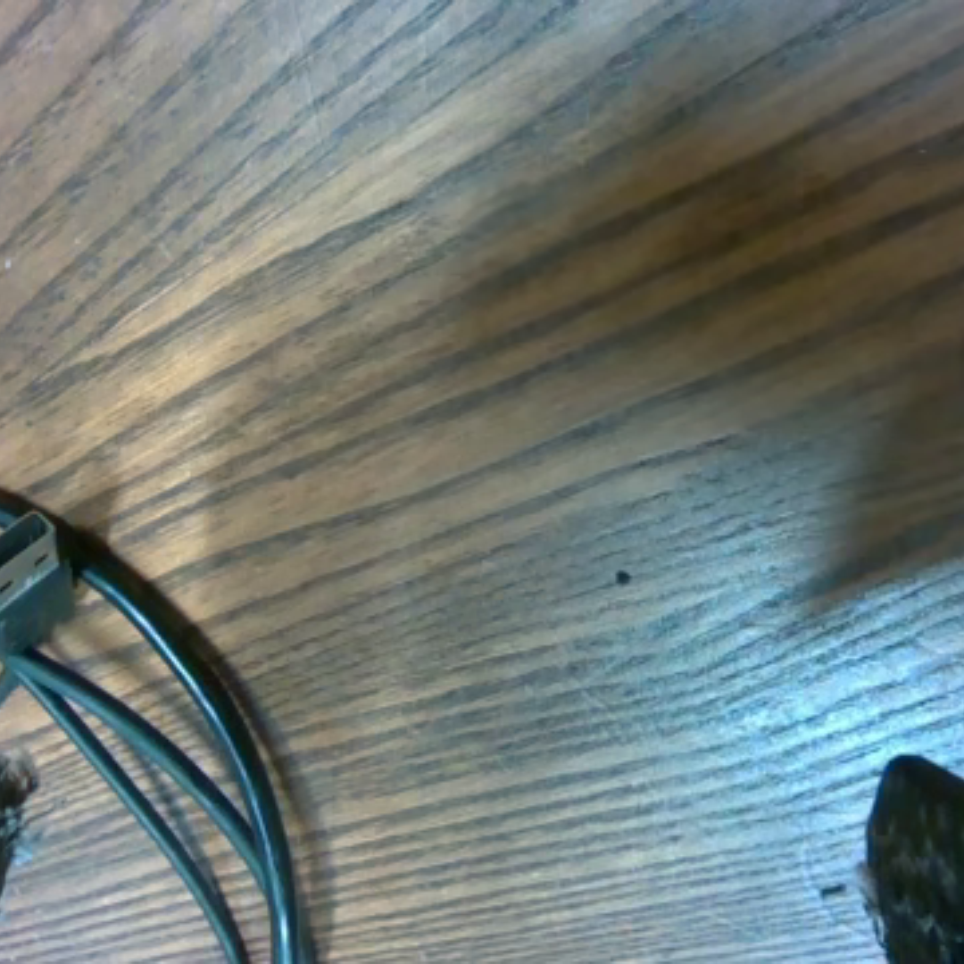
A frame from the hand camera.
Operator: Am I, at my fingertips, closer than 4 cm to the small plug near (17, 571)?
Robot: nope
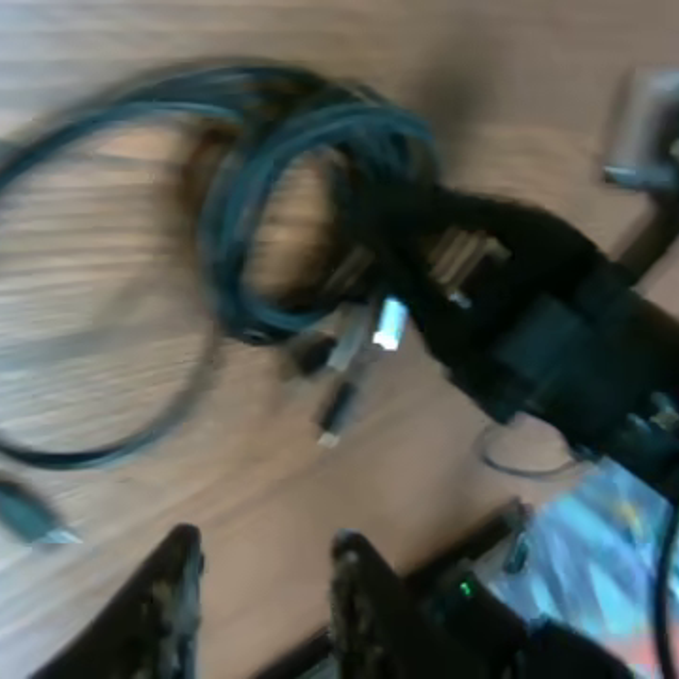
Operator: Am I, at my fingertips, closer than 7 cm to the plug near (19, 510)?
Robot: nope
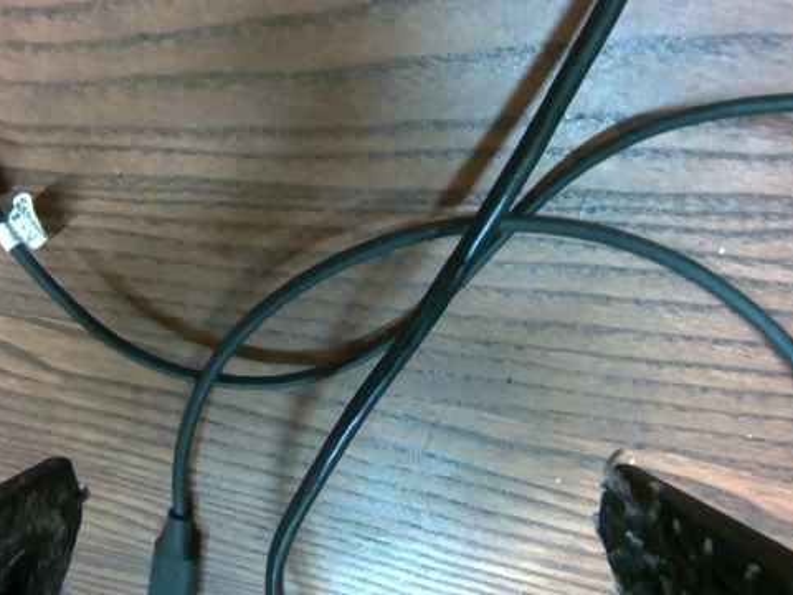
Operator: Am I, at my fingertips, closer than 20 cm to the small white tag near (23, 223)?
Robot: yep
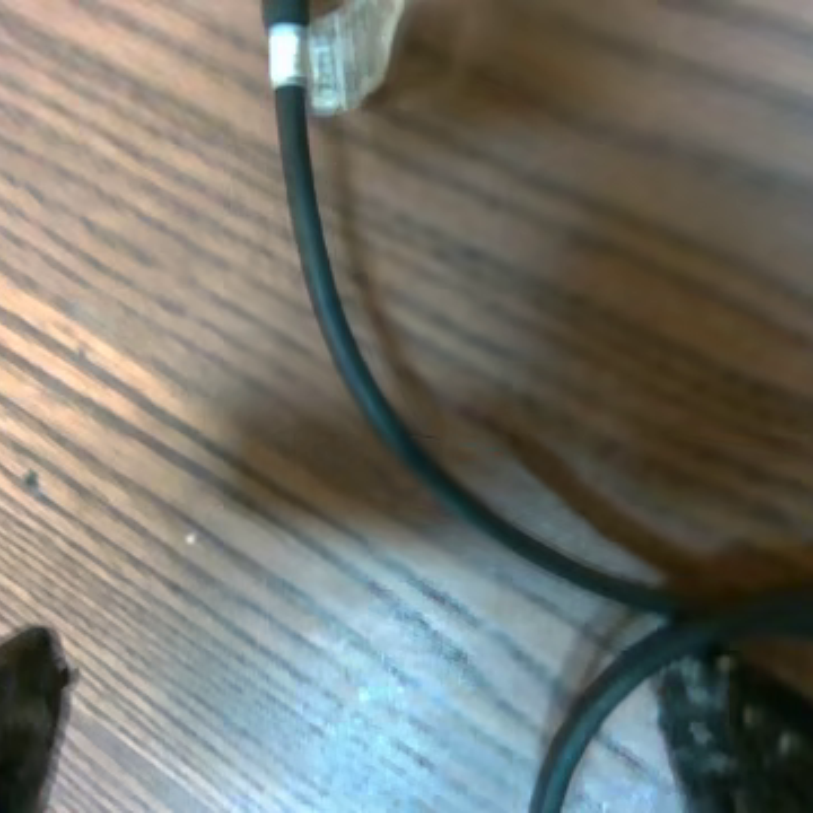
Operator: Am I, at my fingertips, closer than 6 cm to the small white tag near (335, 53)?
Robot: nope
